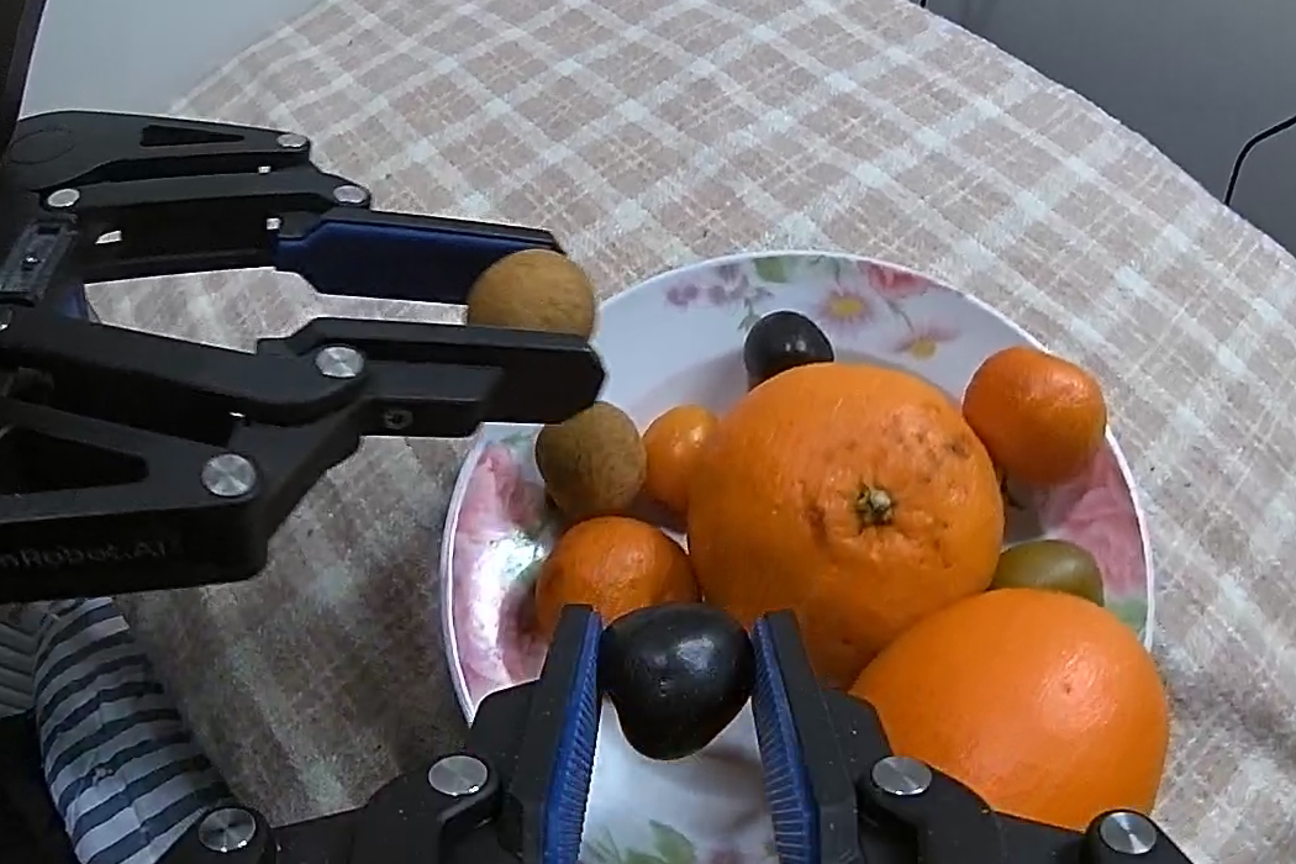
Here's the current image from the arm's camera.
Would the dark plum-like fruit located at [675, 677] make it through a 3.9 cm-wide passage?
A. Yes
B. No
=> A.
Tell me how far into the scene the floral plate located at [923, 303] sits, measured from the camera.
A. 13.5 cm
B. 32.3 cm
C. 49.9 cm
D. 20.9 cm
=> D.
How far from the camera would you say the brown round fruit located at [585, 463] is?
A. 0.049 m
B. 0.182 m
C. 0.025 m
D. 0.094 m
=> B.
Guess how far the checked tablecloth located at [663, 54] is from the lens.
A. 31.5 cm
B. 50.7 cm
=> A.
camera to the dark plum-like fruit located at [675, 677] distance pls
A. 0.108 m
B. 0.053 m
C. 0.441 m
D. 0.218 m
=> A.
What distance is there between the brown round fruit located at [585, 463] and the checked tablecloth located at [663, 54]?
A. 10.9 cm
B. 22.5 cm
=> B.
